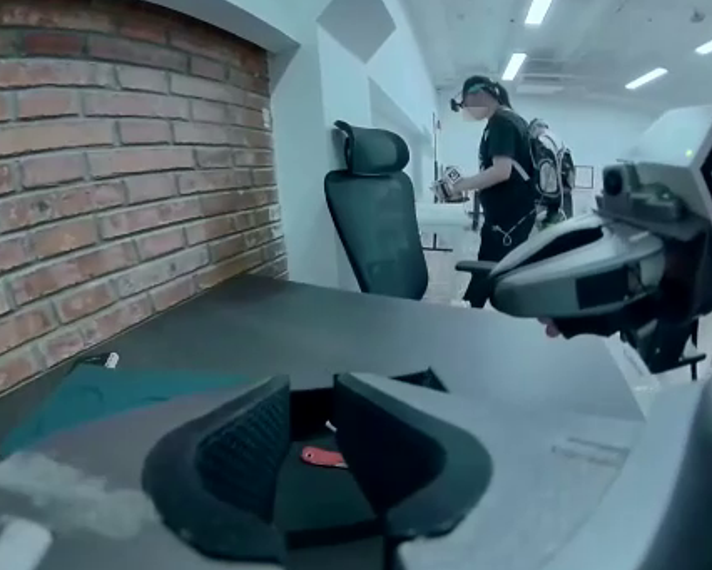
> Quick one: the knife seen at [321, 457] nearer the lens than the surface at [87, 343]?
yes
